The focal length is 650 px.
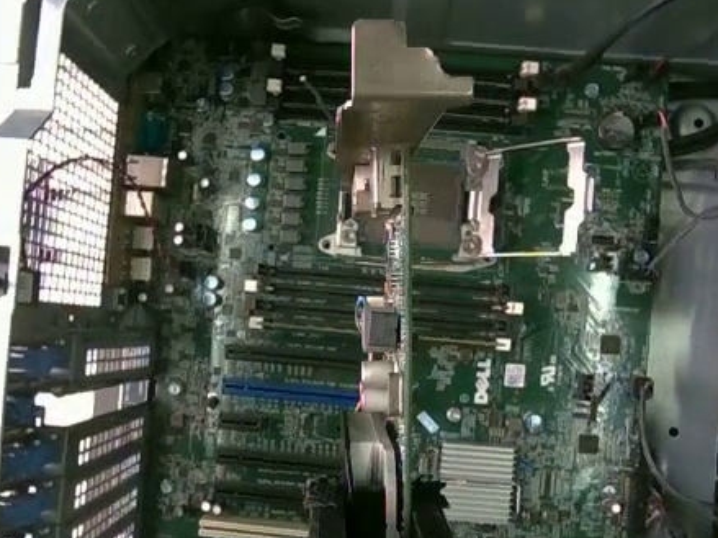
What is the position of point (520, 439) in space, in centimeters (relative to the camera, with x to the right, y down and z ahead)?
(9.3, 9.8, 36.6)

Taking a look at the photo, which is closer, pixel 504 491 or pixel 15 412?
pixel 15 412

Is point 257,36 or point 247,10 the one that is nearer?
point 247,10

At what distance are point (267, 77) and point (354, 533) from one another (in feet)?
1.019

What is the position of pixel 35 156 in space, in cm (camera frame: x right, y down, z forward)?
(-13.5, -4.7, 26.7)

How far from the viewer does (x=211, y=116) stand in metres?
0.390

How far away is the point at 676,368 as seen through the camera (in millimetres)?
383

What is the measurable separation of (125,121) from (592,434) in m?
0.315

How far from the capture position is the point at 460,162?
0.380m

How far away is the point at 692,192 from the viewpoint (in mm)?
393

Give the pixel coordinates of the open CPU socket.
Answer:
[491, 200]

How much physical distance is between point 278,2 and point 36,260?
190 mm

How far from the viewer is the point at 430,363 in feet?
1.220

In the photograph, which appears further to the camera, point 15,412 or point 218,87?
point 218,87

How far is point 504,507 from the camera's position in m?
0.358

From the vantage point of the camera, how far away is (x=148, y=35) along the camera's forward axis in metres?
0.329

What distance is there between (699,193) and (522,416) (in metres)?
0.171

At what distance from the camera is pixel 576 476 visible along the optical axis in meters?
0.363
